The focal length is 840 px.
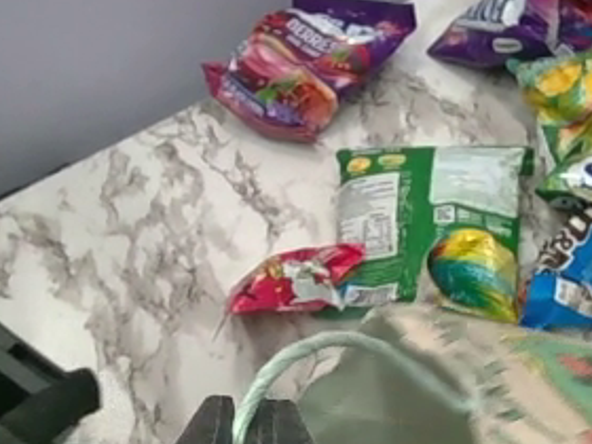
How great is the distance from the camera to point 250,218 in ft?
2.042

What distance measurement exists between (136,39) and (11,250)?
20.4 centimetres

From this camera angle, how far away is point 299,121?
63.4 cm

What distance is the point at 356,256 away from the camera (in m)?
0.536

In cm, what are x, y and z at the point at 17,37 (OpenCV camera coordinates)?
(-22.1, -14.6, 67.5)

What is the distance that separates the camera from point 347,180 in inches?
22.49

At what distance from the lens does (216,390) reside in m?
0.530

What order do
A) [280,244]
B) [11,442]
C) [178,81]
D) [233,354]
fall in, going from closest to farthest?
[11,442] < [233,354] < [280,244] < [178,81]

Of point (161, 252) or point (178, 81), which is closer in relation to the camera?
point (161, 252)

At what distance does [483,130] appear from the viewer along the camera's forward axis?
0.616 m

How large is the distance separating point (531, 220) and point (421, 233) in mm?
82

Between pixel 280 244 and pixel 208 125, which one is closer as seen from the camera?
pixel 280 244

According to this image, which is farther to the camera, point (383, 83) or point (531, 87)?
point (383, 83)

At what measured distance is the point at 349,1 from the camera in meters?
0.696

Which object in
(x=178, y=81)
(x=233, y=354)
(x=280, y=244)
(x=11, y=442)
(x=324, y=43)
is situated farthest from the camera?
(x=178, y=81)

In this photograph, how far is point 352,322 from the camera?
0.533 m

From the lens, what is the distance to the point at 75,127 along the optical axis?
0.746 meters

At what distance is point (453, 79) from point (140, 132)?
0.876ft

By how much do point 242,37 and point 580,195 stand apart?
1.164ft

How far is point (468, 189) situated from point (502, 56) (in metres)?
0.124

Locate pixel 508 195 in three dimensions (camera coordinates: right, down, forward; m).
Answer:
(0.134, -0.016, 0.533)

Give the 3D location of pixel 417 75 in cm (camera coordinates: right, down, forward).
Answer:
(9.6, -11.4, 67.4)
